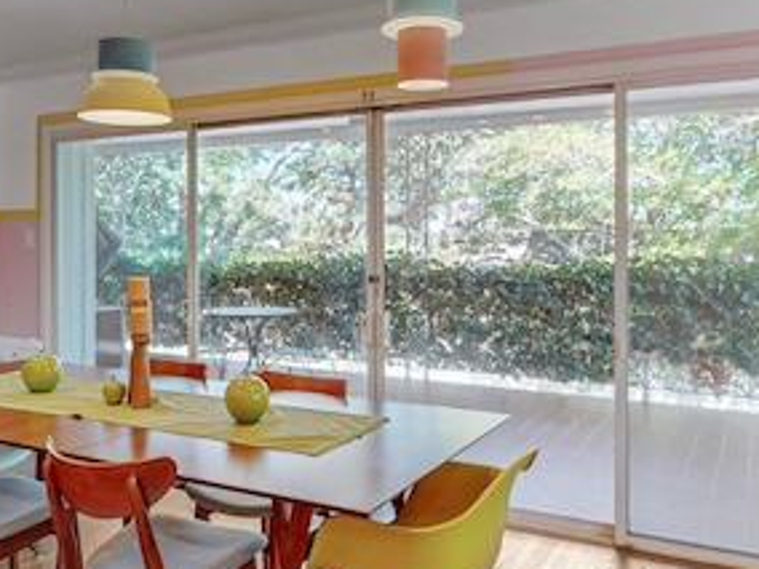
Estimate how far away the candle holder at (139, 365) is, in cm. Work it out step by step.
Edge pixels: (139, 330), (139, 408)
Real size ~ 26.2 cm
Apparent size = 408 - 330 = 78 px
Focal length ~ 740 px
Depth = focal length * real size / apparent size = 740 * 26.2 / 78 = 248.6 cm
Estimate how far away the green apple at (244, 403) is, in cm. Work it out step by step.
Edge pixels: (247, 373), (247, 426)
Real size ~ 16.3 cm
Apparent size = 426 - 373 = 53 px
Depth = focal length * real size / apparent size = 740 * 16.3 / 53 = 227.6 cm
